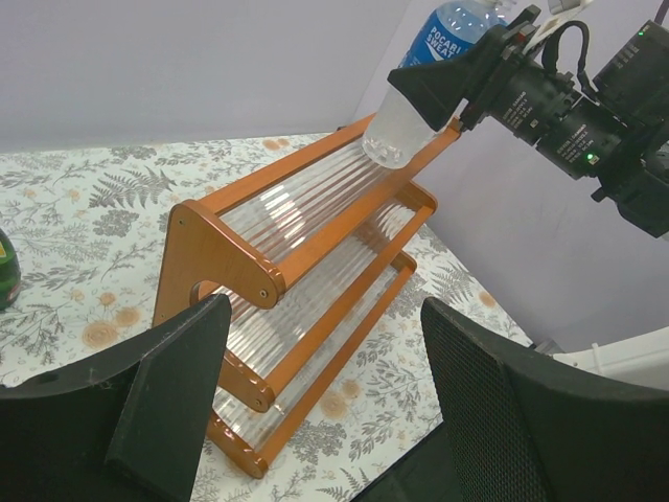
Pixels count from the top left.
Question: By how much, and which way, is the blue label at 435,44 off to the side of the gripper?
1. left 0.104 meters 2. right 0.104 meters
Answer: 2

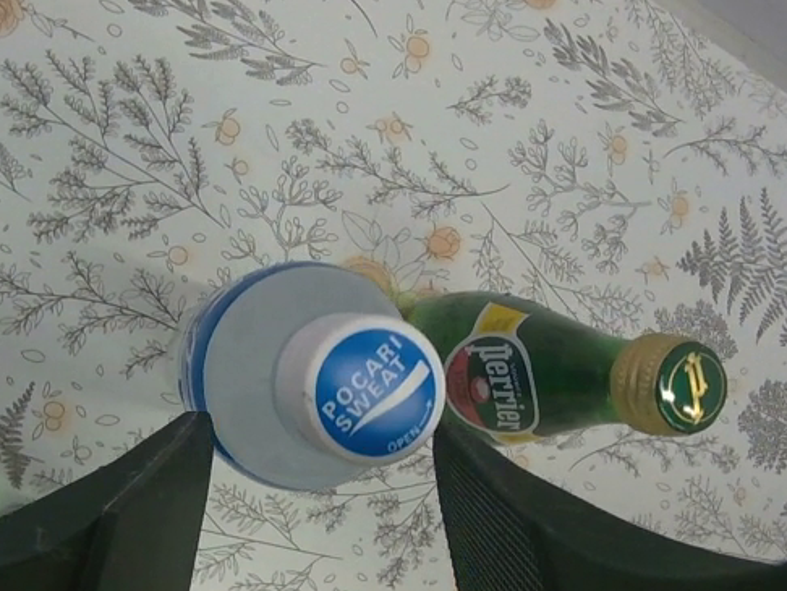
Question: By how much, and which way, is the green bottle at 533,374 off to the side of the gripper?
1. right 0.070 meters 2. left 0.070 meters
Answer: 1

